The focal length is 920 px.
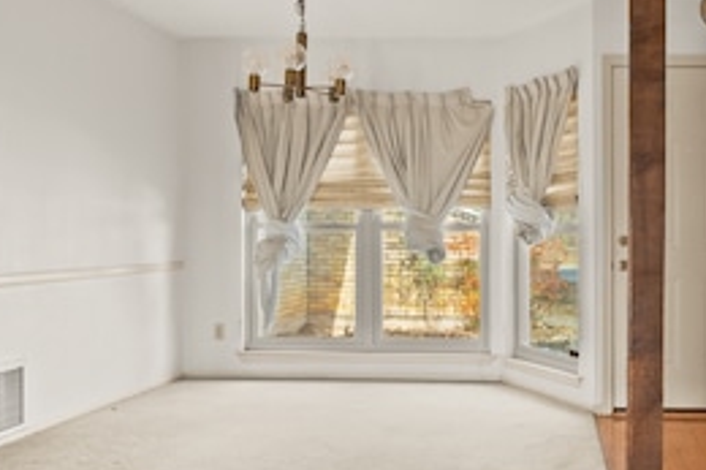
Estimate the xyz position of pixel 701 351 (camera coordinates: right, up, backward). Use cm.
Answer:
(204, -69, -509)

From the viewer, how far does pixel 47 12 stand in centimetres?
520

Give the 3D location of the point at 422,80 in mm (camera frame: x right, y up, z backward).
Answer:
(494, 1063, -6330)

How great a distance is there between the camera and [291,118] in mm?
6425

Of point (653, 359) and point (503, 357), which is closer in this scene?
point (653, 359)

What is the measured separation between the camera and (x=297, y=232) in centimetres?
659

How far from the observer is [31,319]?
5.08 meters

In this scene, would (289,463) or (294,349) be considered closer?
(289,463)

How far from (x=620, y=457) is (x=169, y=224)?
144 inches

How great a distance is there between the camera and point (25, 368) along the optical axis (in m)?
5.03

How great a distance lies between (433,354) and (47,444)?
2527 millimetres

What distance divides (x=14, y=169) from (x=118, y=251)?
42.1 inches

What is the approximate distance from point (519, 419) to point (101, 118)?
2991mm

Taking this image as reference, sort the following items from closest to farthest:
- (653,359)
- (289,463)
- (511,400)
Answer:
(653,359), (289,463), (511,400)

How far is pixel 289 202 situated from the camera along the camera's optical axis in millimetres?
6421

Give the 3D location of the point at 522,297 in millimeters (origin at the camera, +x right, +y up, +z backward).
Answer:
(1133, -415, -5981)

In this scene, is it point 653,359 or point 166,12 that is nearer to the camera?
point 653,359

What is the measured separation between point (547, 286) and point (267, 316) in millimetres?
2043

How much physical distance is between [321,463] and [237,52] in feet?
11.2

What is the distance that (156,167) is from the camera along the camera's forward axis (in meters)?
6.38

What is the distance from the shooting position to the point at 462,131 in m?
6.15

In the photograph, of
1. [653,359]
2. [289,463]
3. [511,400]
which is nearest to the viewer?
[653,359]

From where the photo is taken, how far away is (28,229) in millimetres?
5065
